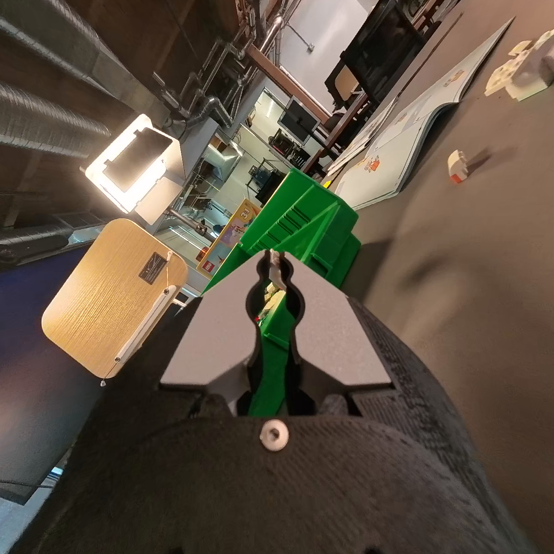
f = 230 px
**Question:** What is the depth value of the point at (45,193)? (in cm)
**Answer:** 295.5 cm

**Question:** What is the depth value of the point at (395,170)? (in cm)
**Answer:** 26.2 cm

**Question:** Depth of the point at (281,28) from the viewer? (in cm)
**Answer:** 445.7 cm

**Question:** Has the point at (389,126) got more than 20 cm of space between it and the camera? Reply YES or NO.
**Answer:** YES

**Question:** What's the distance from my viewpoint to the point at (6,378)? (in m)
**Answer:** 1.043 m

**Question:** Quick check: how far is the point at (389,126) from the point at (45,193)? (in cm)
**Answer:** 412.3 cm

